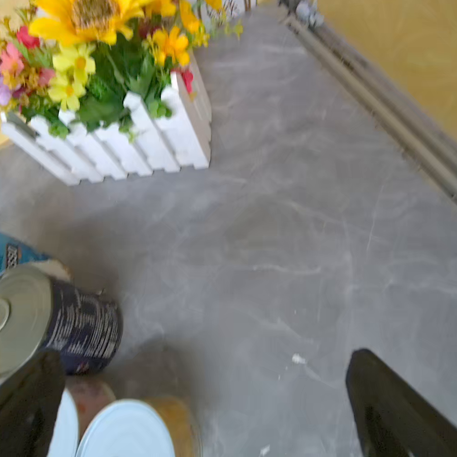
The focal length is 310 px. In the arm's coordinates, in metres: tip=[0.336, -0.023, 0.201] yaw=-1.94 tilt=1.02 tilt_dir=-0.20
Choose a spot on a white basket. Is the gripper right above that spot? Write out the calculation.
White basket: pixel (167, 146)
Where the gripper would land: (264, 379)
Gap right in the image ≈ -0.083 m
Gap up in the image ≈ 0.215 m
Image right, in the arm's axes = (cos(yaw), sin(yaw)) = (cos(-1.94), sin(-1.94)) = (-0.361, -0.933)
Image up, in the arm's axes = (-sin(yaw), cos(yaw)) = (0.933, -0.361)
Move = gap right × image right + gap up × image up = -0.083 × (-0.361, -0.933) + 0.215 × (0.933, -0.361) = (0.231, 0.000) m
New position = tip + move = (0.336, -0.023) + (0.231, 0.000) = (0.567, -0.023) m
Length of the move = √(0.231² + 0.000²) = 0.231 m
Lined up (within 0.02 m)? 0.231 ≥ 0.02, so no
